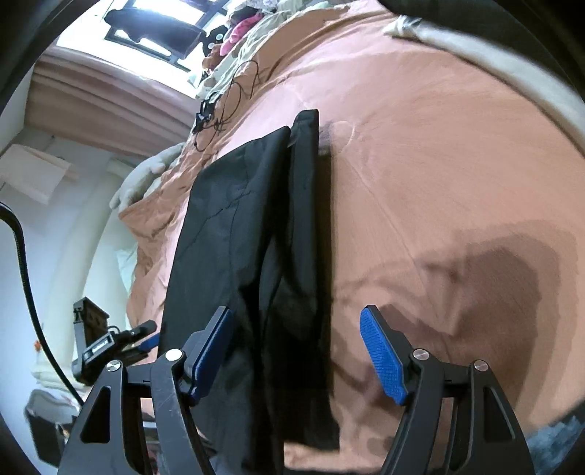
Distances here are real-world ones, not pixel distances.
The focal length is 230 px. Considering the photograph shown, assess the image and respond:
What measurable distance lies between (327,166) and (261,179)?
6.8 centimetres

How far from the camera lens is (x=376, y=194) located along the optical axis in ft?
0.501

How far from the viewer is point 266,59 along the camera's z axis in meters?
0.521

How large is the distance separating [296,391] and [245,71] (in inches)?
33.00

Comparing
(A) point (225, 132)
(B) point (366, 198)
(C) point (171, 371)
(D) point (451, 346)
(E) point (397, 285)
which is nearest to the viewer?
(C) point (171, 371)

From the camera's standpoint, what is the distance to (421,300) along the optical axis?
106 mm

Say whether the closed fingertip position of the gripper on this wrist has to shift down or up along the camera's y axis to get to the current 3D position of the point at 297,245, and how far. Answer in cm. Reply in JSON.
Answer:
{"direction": "up", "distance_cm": 4.1}

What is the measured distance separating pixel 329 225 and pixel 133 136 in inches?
74.95

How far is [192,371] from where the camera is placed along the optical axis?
6.5 cm

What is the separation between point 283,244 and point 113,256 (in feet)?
5.003

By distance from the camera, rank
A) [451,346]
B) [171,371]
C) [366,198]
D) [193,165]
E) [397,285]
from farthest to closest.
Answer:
1. [193,165]
2. [366,198]
3. [397,285]
4. [451,346]
5. [171,371]

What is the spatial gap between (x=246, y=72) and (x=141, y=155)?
1413 millimetres

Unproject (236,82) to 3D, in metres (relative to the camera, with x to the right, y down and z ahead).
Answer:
(-0.197, -0.576, 0.587)

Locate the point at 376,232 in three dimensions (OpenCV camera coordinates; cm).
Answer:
(5.4, -1.4, 14.3)

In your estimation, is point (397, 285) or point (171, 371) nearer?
point (171, 371)

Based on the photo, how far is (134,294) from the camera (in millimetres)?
901

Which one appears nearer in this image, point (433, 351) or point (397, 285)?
point (433, 351)

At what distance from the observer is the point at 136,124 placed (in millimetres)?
1184

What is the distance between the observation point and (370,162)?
0.166 metres

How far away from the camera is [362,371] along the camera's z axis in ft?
0.371

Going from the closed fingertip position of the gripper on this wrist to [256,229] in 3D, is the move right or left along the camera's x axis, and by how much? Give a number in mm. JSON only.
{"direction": "left", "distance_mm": 27}

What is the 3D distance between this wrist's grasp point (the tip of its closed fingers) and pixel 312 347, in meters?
0.026

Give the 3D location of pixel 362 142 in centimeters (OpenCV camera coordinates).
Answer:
(6.1, -9.8, 17.8)

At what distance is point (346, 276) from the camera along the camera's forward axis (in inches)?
5.85

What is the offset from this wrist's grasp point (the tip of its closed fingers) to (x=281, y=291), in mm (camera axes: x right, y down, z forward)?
(-9, -12, 14)

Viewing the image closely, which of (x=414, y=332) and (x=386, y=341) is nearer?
(x=386, y=341)

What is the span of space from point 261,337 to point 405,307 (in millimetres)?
86
